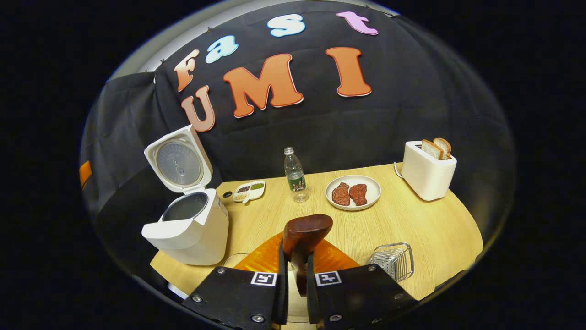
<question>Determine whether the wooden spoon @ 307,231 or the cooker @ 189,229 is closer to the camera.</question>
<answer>the wooden spoon</answer>
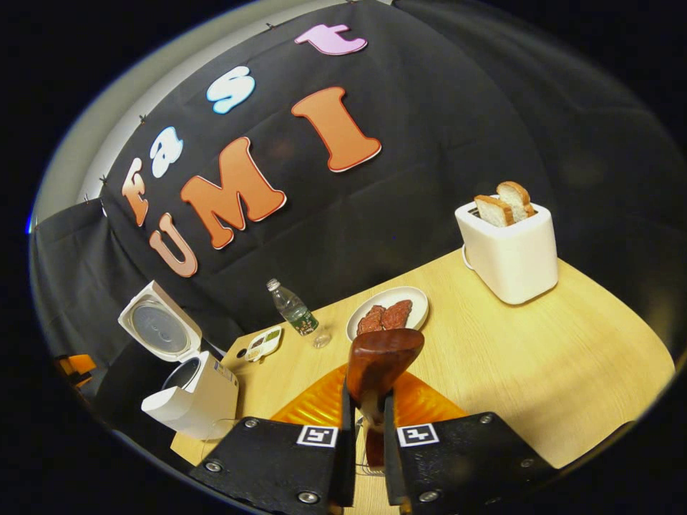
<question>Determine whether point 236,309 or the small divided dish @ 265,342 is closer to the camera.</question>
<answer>the small divided dish @ 265,342</answer>
